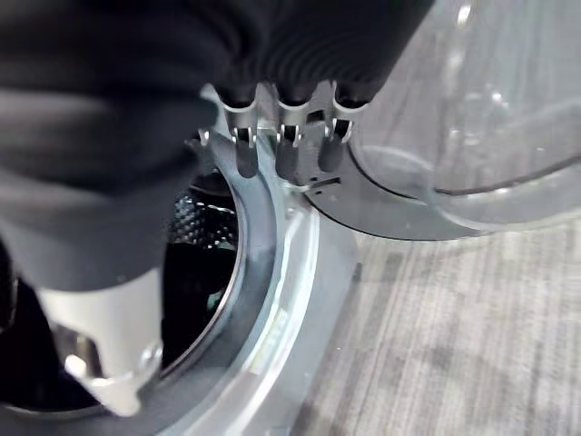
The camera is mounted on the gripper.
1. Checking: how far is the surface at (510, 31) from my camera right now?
The depth is 8.3 inches.
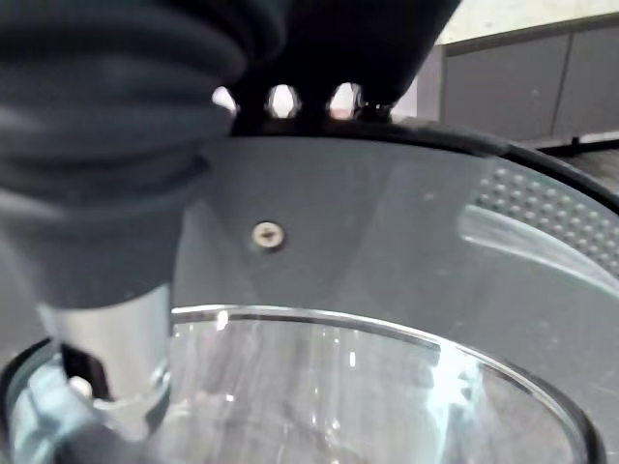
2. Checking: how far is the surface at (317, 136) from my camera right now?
The depth is 2.8 inches.
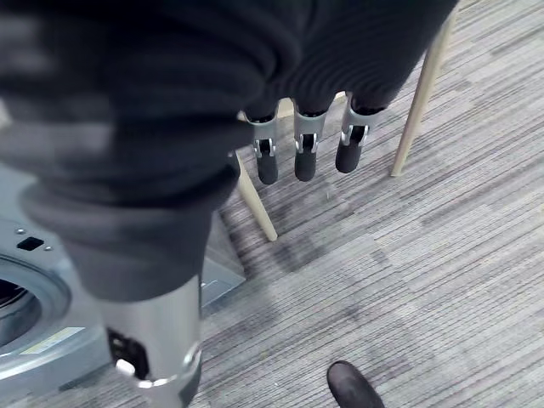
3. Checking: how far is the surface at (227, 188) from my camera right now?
The depth is 2.5 inches.
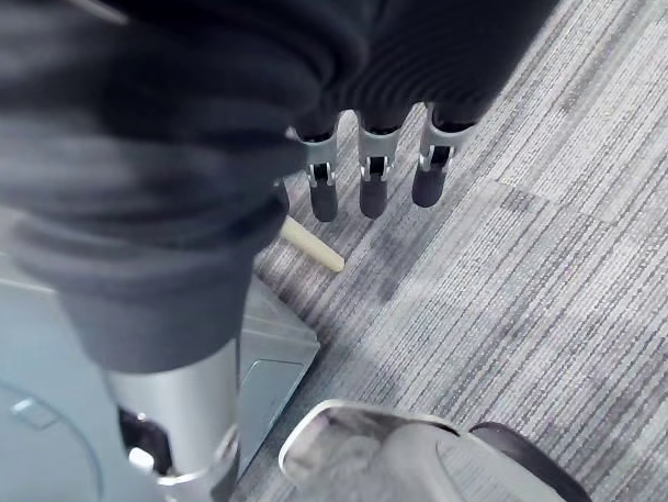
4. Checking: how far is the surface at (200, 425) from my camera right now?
The depth is 2.7 inches.
